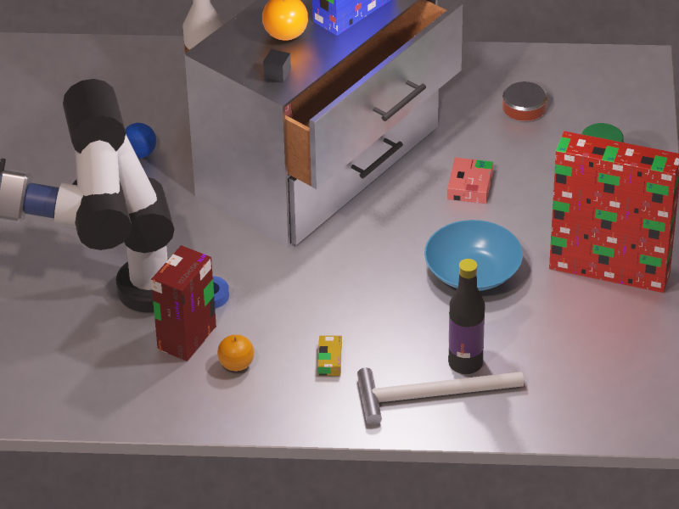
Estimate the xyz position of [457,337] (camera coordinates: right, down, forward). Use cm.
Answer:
(20.0, 14.0, 430.2)

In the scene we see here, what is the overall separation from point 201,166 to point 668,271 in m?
0.864

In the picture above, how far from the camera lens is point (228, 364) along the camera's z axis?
4341 mm

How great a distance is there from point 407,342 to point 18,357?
26.58 inches

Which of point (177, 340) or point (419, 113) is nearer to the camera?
point (177, 340)

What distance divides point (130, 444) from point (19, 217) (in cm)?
42.2

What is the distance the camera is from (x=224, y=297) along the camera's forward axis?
448.0 centimetres

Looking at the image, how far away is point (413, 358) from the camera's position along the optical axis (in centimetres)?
438.7

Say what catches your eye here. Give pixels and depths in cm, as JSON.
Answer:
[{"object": "bottle", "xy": [466, 322], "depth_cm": 427.2}, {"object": "ball", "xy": [141, 139], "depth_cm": 473.0}]

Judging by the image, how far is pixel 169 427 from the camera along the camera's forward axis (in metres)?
4.279

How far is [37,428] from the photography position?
428.2 centimetres

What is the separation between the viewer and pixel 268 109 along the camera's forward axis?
14.413 ft

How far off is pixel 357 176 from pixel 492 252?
0.293 metres

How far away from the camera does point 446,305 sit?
4479mm

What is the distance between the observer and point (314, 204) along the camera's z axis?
4573mm

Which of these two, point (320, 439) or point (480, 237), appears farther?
point (480, 237)

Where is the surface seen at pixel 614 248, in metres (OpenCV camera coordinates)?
(0.481, -0.011, 4.458)
